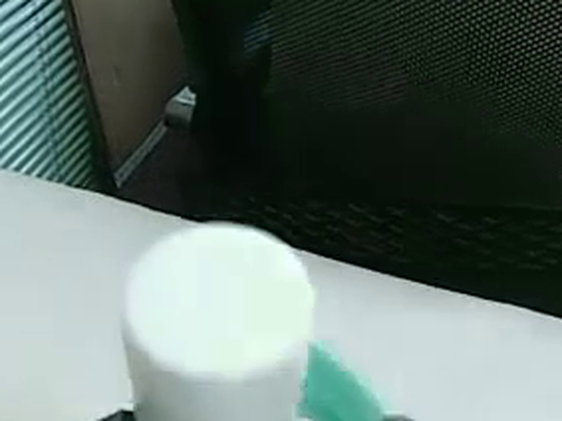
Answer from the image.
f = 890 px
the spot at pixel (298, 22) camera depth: 58.7 cm
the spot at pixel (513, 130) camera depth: 58.4 cm
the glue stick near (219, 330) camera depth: 11.9 cm
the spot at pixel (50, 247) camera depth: 48.2 cm
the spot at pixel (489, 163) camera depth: 61.1 cm
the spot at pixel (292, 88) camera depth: 63.6 cm
